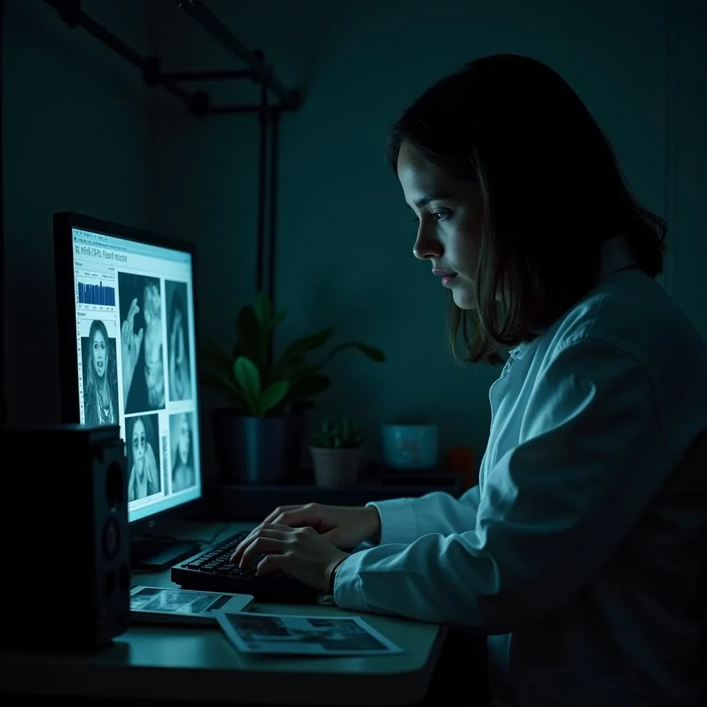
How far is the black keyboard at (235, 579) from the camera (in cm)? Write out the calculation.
Edges: (171, 567), (317, 592)
Real size ≈ 18.5 cm
Size in pixels = √((317 − 171)² + (592 − 567)²) = 148 px
Focal length ≈ 830 px
Depth = focal length × real size ÷ size in pixels = 830 × 18.5 ÷ 148 = 103.8 cm
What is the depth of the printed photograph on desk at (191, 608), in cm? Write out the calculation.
Edges: (129, 603), (250, 609)
Real size ≈ 13.9 cm
Size in pixels = √((250 − 129)² + (609 − 603)²) = 121 px
Depth = focal length × real size ÷ size in pixels = 830 × 13.9 ÷ 121 = 95.3 cm
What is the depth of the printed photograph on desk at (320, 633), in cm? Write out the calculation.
Edges: (223, 632), (387, 638)
Real size ≈ 16.8 cm
Size in pixels = √((387 − 223)² + (638 − 632)²) = 164 px
Depth = focal length × real size ÷ size in pixels = 830 × 16.8 ÷ 164 = 85.0 cm
